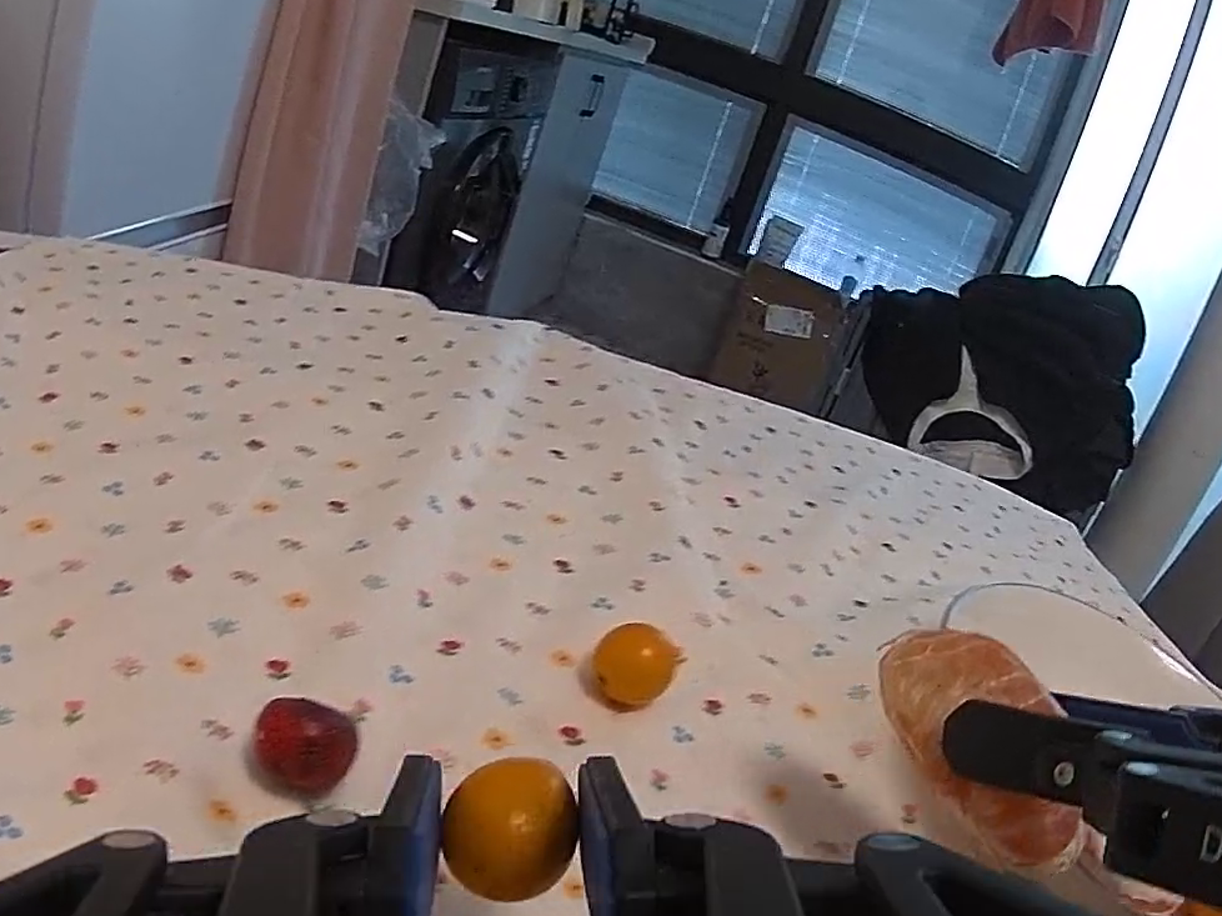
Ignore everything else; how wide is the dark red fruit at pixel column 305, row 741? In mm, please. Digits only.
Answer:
24
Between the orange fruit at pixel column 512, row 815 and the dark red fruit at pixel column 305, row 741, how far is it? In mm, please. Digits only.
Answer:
90
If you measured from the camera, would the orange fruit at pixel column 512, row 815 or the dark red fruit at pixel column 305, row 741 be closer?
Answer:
orange fruit
